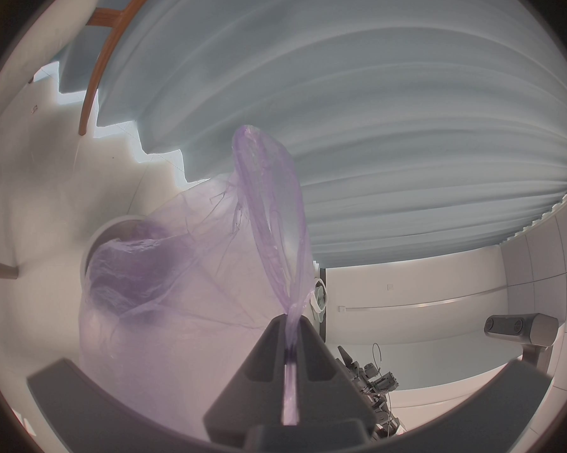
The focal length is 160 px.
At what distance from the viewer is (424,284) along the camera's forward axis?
4.960ft

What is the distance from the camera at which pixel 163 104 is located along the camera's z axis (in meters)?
0.332

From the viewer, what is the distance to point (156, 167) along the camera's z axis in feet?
1.621

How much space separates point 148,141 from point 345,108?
1.928 feet

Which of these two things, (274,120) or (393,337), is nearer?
(274,120)

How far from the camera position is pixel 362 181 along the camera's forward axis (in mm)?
575

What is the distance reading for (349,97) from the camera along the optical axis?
337mm

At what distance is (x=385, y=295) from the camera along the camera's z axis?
67.00 inches

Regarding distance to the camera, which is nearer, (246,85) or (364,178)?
(246,85)

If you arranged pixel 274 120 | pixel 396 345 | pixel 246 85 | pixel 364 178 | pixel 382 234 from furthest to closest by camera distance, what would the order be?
pixel 396 345
pixel 382 234
pixel 364 178
pixel 274 120
pixel 246 85

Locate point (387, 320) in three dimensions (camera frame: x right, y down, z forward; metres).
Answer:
(1.258, 1.141, 1.594)

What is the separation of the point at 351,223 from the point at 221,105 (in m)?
0.826

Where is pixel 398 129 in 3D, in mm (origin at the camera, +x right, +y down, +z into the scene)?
(351, -301, 393)

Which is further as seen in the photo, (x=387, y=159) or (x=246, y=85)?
(x=387, y=159)

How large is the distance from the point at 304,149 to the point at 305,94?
155mm

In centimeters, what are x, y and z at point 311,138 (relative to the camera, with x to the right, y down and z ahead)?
(7.8, -25.0, 42.8)

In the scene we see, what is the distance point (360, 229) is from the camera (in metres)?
0.957

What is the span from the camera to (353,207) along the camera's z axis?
0.742 metres

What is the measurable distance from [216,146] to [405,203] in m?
0.829

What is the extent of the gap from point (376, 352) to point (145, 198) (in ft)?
7.759

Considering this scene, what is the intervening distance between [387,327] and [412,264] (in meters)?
0.841

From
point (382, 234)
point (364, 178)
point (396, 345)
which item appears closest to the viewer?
point (364, 178)

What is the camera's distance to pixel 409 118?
329 millimetres
